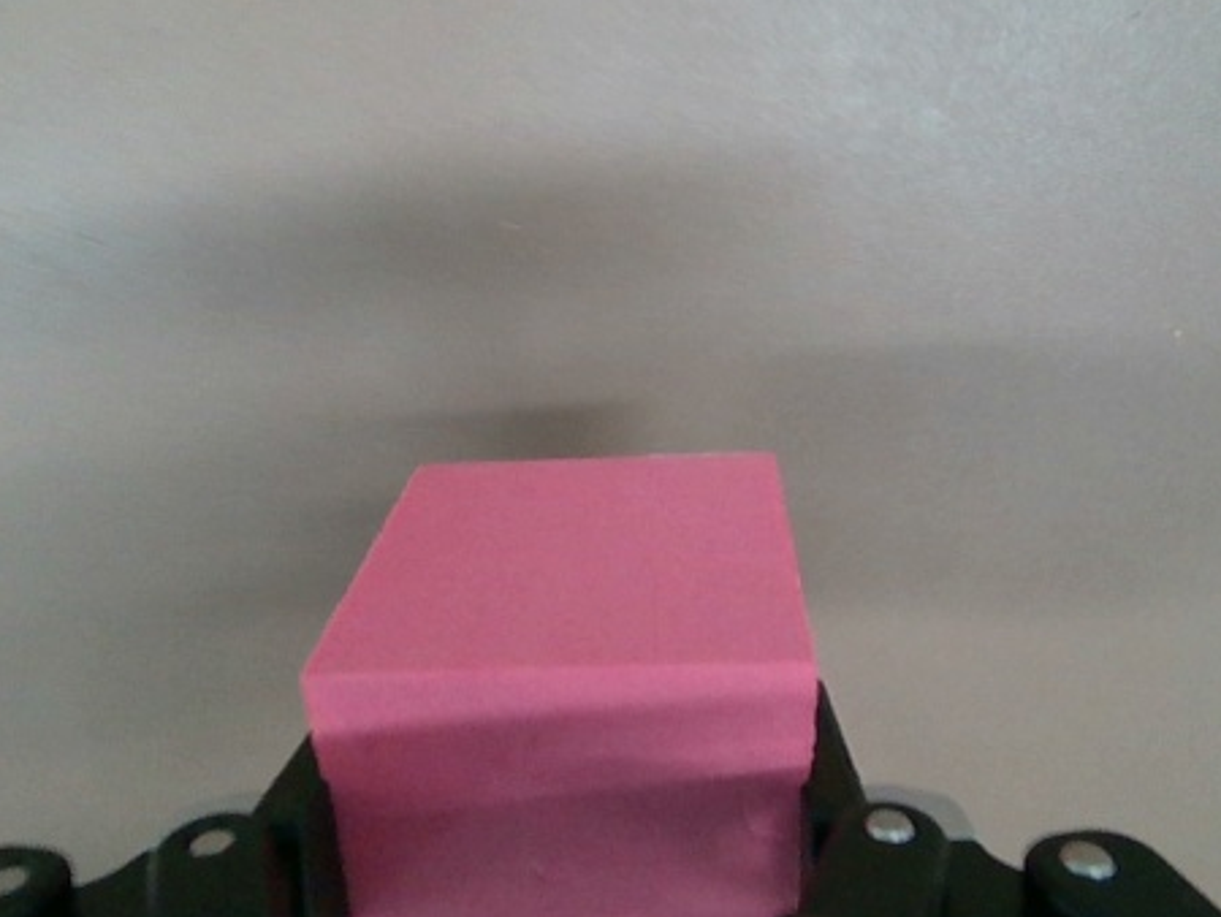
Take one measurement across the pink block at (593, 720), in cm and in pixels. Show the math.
Real size ≈ 5.8 cm
Endpoints: (310, 720), (812, 720)
Apparent size = 812 - 310 = 502 px
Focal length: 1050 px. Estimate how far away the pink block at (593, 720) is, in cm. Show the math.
Distance = focal length * real size / apparent size = 1050 * 5.8 / 502 = 12.1 cm
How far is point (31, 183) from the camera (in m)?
0.250
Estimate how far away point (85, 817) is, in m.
0.284
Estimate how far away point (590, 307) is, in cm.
24.9
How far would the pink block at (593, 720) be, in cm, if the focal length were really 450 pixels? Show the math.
Distance = focal length * real size / apparent size = 450 * 5.8 / 502 = 5.2 cm
